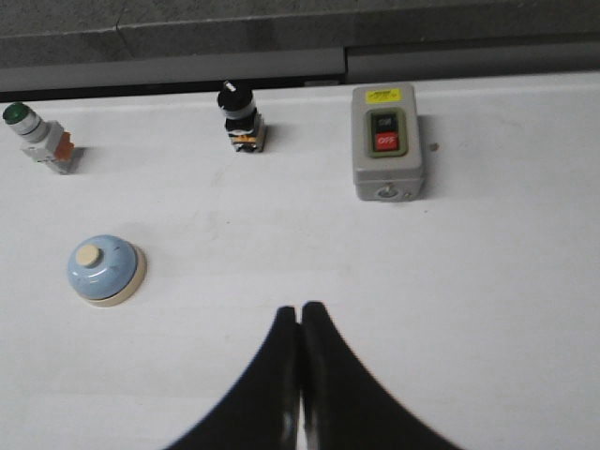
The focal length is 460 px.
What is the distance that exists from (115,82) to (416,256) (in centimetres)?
39.8

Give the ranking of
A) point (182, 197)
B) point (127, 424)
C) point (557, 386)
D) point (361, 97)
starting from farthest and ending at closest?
point (182, 197), point (361, 97), point (127, 424), point (557, 386)

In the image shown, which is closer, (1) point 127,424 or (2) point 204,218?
(1) point 127,424

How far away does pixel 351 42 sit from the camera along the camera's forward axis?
45.5cm

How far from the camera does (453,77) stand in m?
0.500

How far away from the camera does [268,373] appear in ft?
0.263

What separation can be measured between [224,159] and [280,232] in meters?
0.109

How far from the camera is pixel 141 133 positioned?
1.688 feet

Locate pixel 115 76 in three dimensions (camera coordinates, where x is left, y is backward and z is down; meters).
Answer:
(0.209, -0.537, -0.159)

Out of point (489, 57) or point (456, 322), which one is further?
point (489, 57)

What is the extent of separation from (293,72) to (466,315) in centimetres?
31.1

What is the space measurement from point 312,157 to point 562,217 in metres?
0.227

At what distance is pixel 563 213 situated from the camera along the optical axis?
1.294 ft

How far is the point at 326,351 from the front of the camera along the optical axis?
8.8 centimetres

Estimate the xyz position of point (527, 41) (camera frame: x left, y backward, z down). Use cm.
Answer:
(-22.5, -45.5, -16.8)

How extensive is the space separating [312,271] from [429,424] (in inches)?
5.74

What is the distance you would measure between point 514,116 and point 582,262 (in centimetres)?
16.0

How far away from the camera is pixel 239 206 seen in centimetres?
44.5

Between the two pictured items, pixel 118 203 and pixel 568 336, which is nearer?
pixel 568 336

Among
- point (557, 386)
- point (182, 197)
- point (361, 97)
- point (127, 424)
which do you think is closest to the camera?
point (557, 386)

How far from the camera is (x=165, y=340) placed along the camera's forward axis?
15.17 inches

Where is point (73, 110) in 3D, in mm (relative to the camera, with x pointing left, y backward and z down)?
(263, -549, -123)

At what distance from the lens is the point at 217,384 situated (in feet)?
1.185
